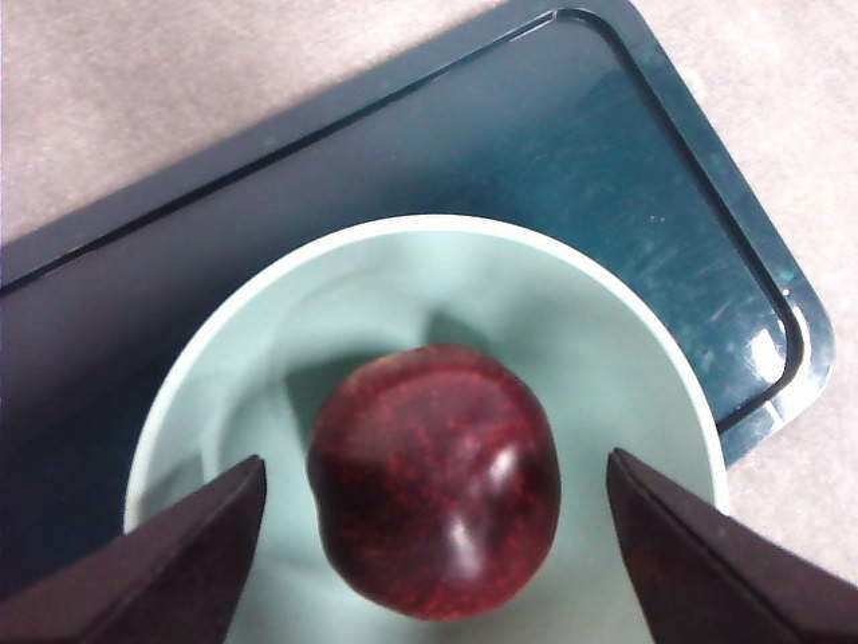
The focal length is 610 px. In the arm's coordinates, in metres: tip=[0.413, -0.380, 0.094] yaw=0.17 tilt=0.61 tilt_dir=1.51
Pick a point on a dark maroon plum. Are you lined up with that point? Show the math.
Dark maroon plum: at (436, 479)
Spot straight below the gripper: (444, 469)
Error right in the picture ≈ -0.003 m
Error up in the picture ≈ -0.002 m
Picture right, in the arm's axes = (cos(yaw), sin(yaw)) = (cos(0.17), sin(0.17)) = (0.986, 0.169)
Picture up, in the arm's axes = (-sin(yaw), cos(yaw)) = (-0.169, 0.986)
Move = error right * picture right + error up * picture up = -0.003 * (0.986, 0.169) + (-0.002) * (-0.169, 0.986) = (-0.003, -0.002) m
New position = tip + move = (0.413, -0.380) + (-0.003, -0.002) = (0.410, -0.382) m
Length of the move = sqrt((-0.003)^2 + (-0.002)^2) = 0.004 m
Lined up (within 0.02 m)? 0.004 < 0.02, so yes
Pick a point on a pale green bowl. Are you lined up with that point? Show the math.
Pale green bowl: at (630, 350)
Spot straight below the gripper: (444, 469)
Error right in the picture ≈ 0.050 m
Error up in the picture ≈ 0.028 m
Picture right, in the arm's axes = (cos(yaw), sin(yaw)) = (cos(0.17), sin(0.17)) = (0.986, 0.169)
Picture up, in the arm's axes = (-sin(yaw), cos(yaw)) = (-0.169, 0.986)
Move = error right * picture right + error up * picture up = 0.050 * (0.986, 0.169) + 0.028 * (-0.169, 0.986) = (0.045, 0.036) m
New position = tip + move = (0.413, -0.380) + (0.045, 0.036) = (0.458, -0.344) m
Length of the move = sqrt(0.045^2 + 0.036^2) = 0.058 m
Lined up (within 0.02 m)? 0.058 >= 0.02, so no
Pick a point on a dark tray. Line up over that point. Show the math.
Dark tray: at (536, 161)
Spot straight below the gripper: (444, 469)
Error right in the picture ≈ 0.039 m
Error up in the picture ≈ 0.097 m
Picture right, in the arm's axes = (cos(yaw), sin(yaw)) = (cos(0.17), sin(0.17)) = (0.986, 0.169)
Picture up, in the arm's axes = (-sin(yaw), cos(yaw)) = (-0.169, 0.986)
Move = error right * picture right + error up * picture up = 0.039 * (0.986, 0.169) + 0.097 * (-0.169, 0.986) = (0.022, 0.102) m
New position = tip + move = (0.413, -0.380) + (0.022, 0.102) = (0.435, -0.278) m
Length of the move = sqrt(0.022^2 + 0.102^2) = 0.104 m
Lined up to begin with (within 0.02 m)? 0.104 >= 0.02, so no
